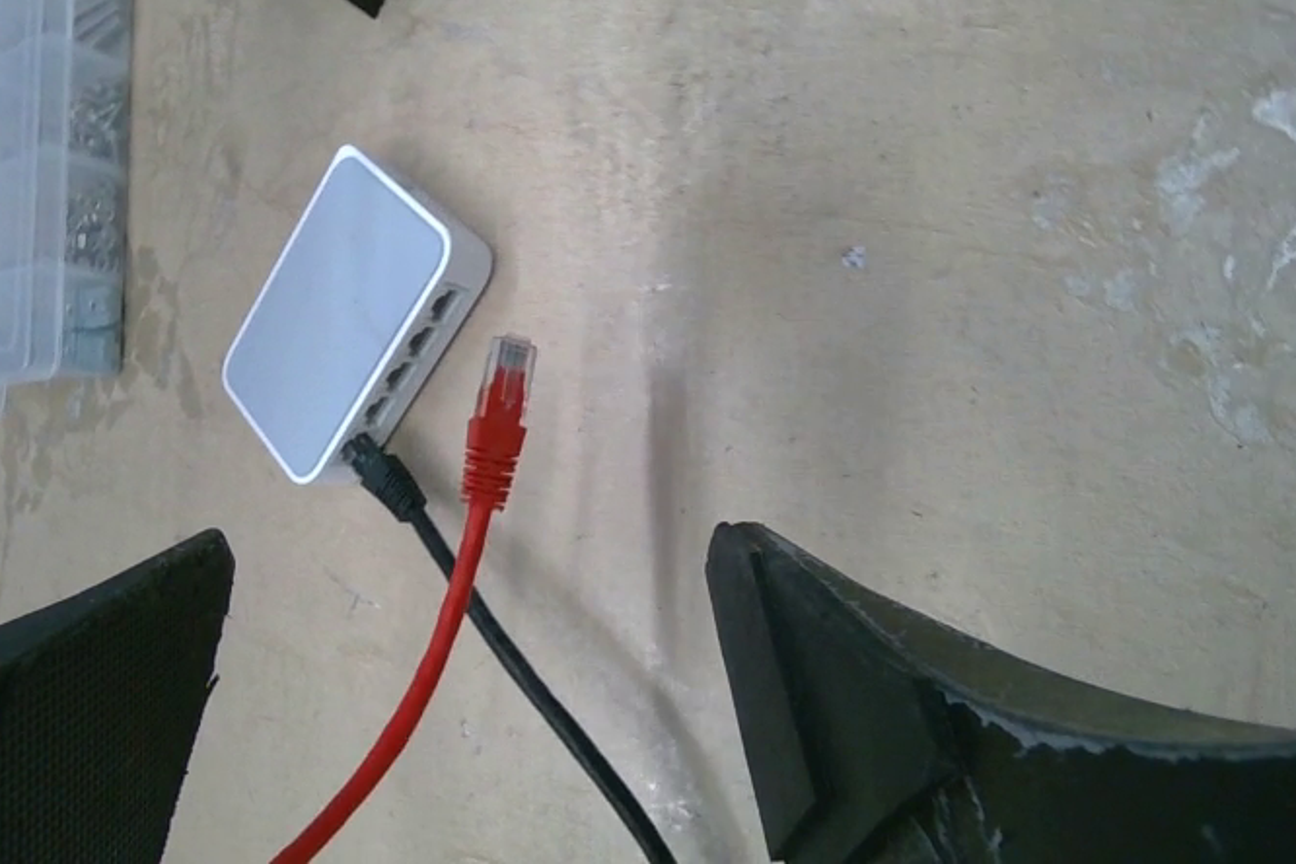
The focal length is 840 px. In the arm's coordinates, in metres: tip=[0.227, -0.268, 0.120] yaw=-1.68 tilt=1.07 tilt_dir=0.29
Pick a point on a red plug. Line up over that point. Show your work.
Red plug: pixel (495, 436)
Going straight down, the gripper lands at: (714, 523)
Offset right in the picture ≈ -0.030 m
Offset up in the picture ≈ 0.022 m
Picture right, in the arm's axes = (cos(yaw), sin(yaw)) = (cos(-1.68), sin(-1.68)) = (-0.109, -0.994)
Picture up, in the arm's axes = (-sin(yaw), cos(yaw)) = (0.994, -0.109)
Move = offset right × picture right + offset up × picture up = -0.030 × (-0.109, -0.994) + 0.022 × (0.994, -0.109) = (0.025, 0.027) m
New position = tip + move = (0.227, -0.268) + (0.025, 0.027) = (0.252, -0.241) m
Length of the move = √(0.025² + 0.027²) = 0.037 m
Lined up to begin with (within 0.02 m)? 0.037 ≥ 0.02, so no
